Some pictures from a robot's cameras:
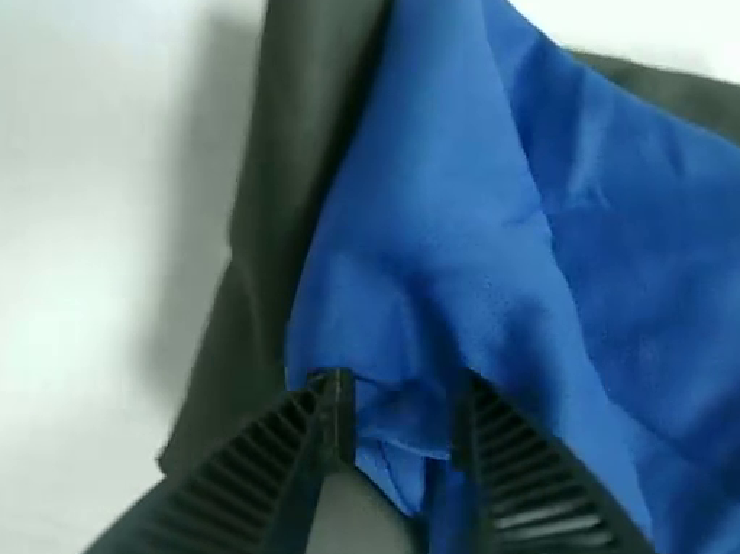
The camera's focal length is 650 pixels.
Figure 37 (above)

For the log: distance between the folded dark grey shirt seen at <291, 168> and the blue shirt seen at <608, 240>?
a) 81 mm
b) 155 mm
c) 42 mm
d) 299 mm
a
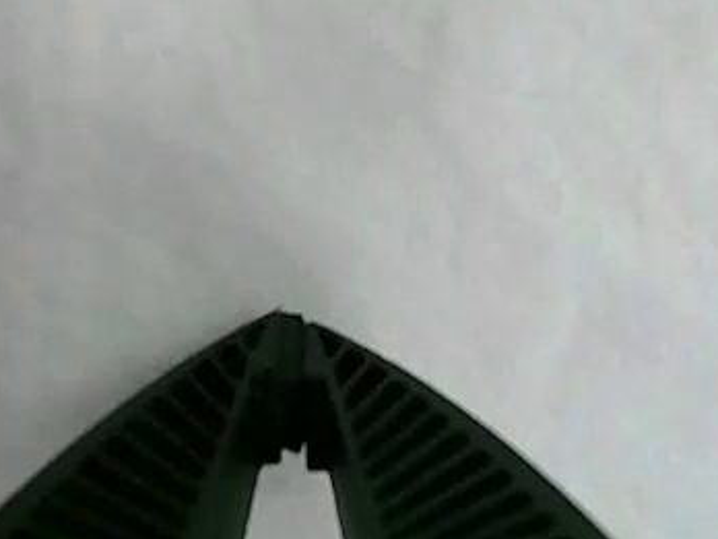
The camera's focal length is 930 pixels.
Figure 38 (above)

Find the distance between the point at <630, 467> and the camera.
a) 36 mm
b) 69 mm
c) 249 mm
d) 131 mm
d
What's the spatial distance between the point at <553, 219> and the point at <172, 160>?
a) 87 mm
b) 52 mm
b
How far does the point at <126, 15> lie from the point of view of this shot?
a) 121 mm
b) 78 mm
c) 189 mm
a
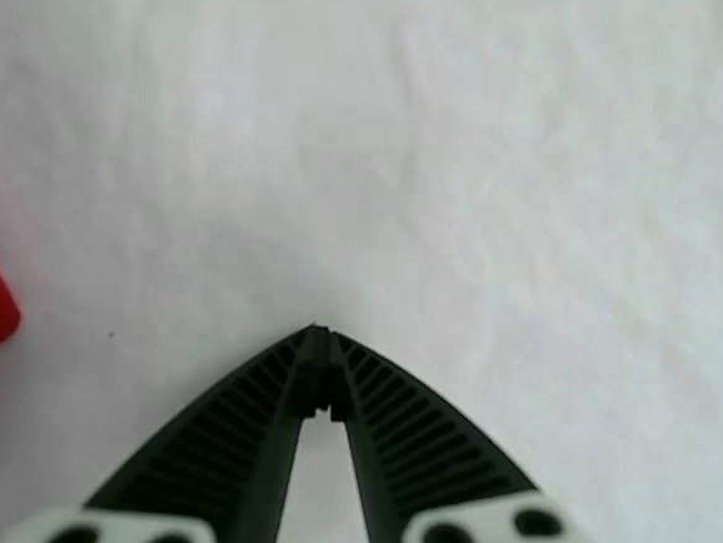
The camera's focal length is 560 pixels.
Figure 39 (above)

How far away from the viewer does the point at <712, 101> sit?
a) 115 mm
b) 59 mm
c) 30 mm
a
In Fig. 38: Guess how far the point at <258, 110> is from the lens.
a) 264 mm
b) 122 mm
b
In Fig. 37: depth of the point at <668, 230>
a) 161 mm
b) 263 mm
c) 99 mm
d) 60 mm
a
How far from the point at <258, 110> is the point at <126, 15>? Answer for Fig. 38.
21 mm
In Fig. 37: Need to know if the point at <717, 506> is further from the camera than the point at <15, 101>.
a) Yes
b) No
b
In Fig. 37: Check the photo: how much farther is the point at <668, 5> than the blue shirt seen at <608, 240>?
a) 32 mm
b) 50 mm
b
